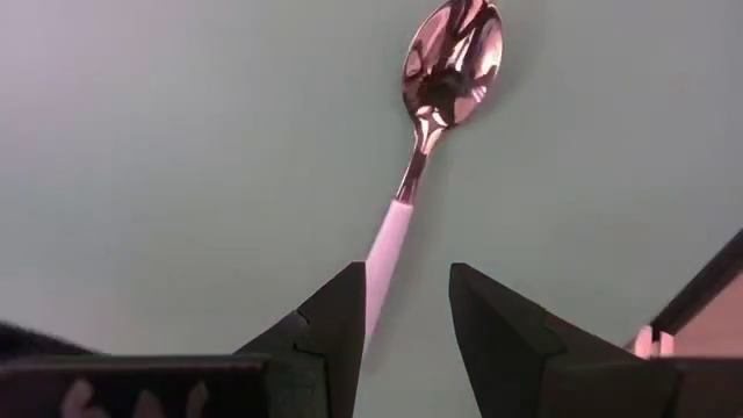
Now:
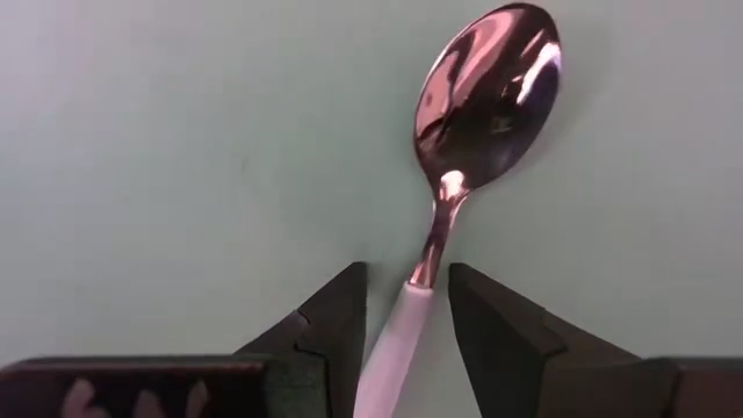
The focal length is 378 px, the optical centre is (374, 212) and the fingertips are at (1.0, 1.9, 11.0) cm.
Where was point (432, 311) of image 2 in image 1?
[414, 223]
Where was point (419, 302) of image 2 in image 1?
[403, 215]
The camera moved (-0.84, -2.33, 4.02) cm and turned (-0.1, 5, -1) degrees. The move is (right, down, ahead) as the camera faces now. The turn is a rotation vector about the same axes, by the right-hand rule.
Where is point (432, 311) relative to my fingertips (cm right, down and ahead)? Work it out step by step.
Match in image 1: (414, 223)
Lens distortion: small
Corrected for the turn = (414, 223) rotated by (0.1, -5, 1) degrees = (381, 223)
Shift in y = 223 - 311 = -88 px
Pixels from centre = 223 - 212 = 11 px
Depth = (focal length * move down - pixels from centre * move ahead) / shift = (378 * (-2.33) - 11 * 4.02) / (-88) = (-880.74 - 44.22) / (-88) = -924.96 / (-88) = 10.5 cm
Right of the camera = (x - centre x) * depth / focal length = (432 - 374) * 10.5 / 378 = 1.6 cm
Down from the camera = (y - centre y) * depth / focal length = (311 - 212) * 10.5 / 378 = 2.8 cm
From the fingertips = (right, down, depth) - fingertips = (1.6, 2.8, 10.5) - (1.0, 1.9, 11.0) = (0.6, 0.9, -0.5) cm
Would closing now pinch that exact spot? yes
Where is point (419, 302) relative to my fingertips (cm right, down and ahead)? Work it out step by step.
Match in image 1: (403, 215)
Lens distortion: small
Corrected for the turn = (403, 215) rotated by (0.1, -5, 1) degrees = (370, 215)
Shift in y = 215 - 302 = -87 px
Pixels from centre = 215 - 212 = 3 px
Depth = (focal length * move down - pixels from centre * move ahead) / shift = (378 * (-2.33) - 3 * 4.02) / (-87) = (-880.74 - 12.06) / (-87) = -892.8 / (-87) = 10.3 cm
Right of the camera = (x - centre x) * depth / focal length = (419 - 374) * 10.3 / 378 = 1.2 cm
Down from the camera = (y - centre y) * depth / focal length = (302 - 212) * 10.3 / 378 = 2.5 cm
From the fingertips = (right, down, depth) - fingertips = (1.2, 2.5, 10.3) - (1.0, 1.9, 11.0) = (0.2, 0.6, -0.7) cm
Would closing now pinch that exact spot? yes
